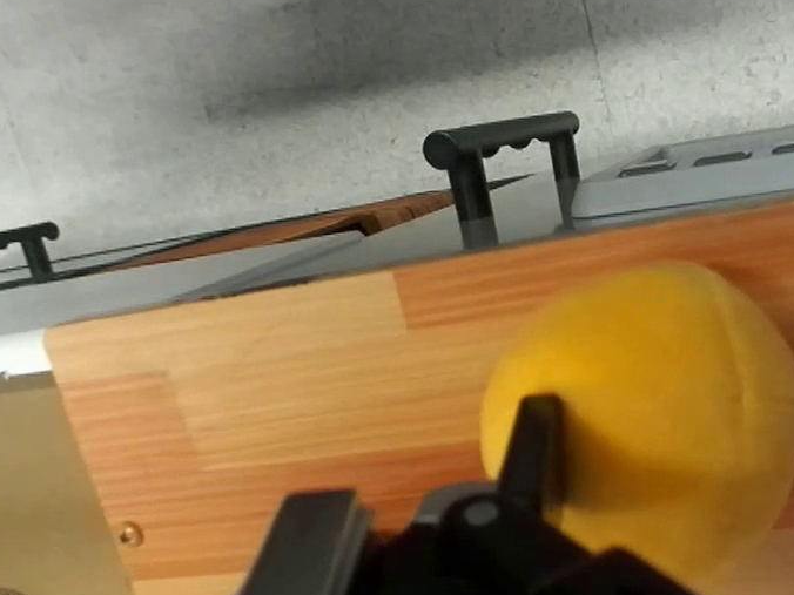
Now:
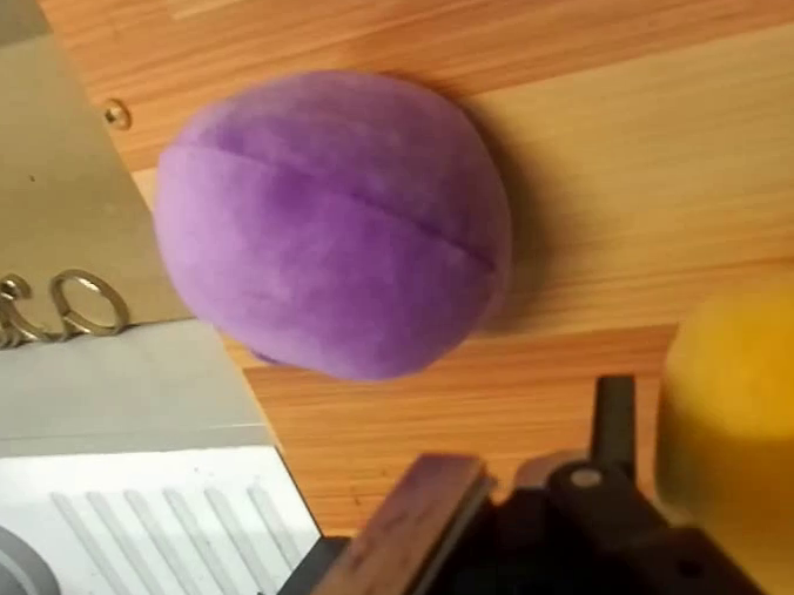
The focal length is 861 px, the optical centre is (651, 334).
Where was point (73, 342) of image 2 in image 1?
out of view
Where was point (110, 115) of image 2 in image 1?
[125, 536]
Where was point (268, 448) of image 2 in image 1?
out of view
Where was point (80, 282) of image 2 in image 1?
out of view
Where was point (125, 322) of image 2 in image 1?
out of view
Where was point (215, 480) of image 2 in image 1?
out of view
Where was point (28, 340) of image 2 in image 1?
out of view
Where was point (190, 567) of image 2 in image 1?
out of view
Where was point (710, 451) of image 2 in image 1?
out of view
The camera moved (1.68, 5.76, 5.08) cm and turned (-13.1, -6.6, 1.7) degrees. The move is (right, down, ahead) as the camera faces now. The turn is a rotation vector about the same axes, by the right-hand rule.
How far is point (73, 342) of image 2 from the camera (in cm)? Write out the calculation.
Same point in image 1: out of view, so can't triangulate
Depth ≈ 41.5 cm
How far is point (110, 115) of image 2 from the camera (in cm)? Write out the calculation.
Same point in image 1: (125, 536)
Lens distortion: small
Corrected for the turn = (125, 536) rotated by (13.1, 6.6, -1.7) degrees = (268, 342)
Disparity in y = 342 − 115 = 227 px
Pixels from centre = 342 − 334 = 8 px
Depth = (focal length × move down − pixels from centre × move ahead) / disparity = (861 × 5.76 − 8 × 5.08) / 227 = (4959.36 − 40.64) / 227 = 4918.72 / 227 = 21.7 cm
